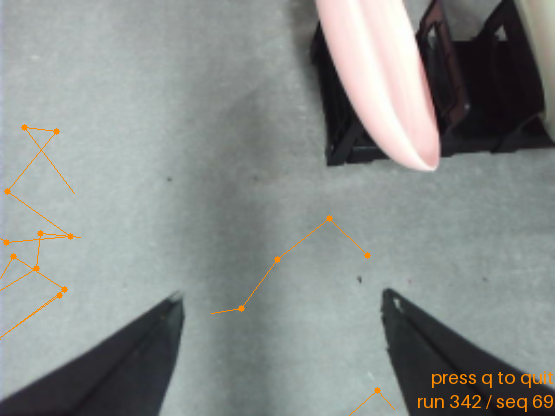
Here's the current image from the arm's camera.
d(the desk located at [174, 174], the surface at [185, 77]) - 3.7 inches
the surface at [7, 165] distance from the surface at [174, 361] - 11.4 inches
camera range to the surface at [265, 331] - 12.0 inches
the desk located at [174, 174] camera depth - 13.1 inches
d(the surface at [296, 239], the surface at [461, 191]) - 6.3 inches
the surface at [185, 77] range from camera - 14.2 inches
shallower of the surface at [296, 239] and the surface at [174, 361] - the surface at [174, 361]
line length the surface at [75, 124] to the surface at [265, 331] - 9.2 inches
